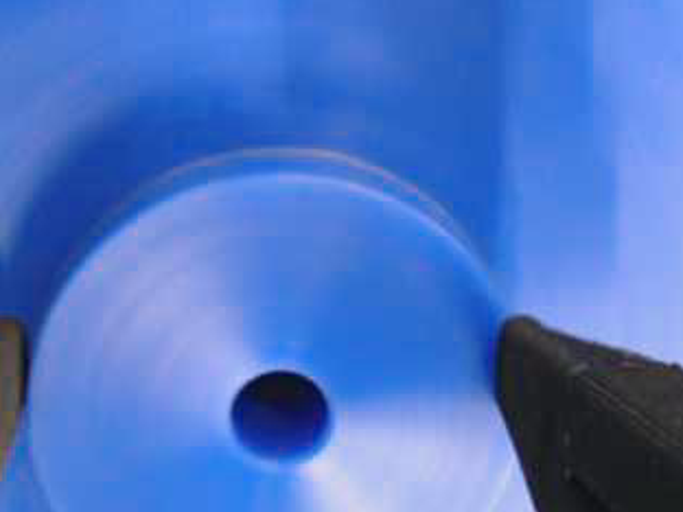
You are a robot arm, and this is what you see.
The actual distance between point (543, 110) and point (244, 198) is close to 0.04 meters.
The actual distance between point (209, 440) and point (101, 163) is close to 0.04 meters.
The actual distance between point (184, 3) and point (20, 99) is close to 0.02 meters.
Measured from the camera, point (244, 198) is 0.16 meters away.
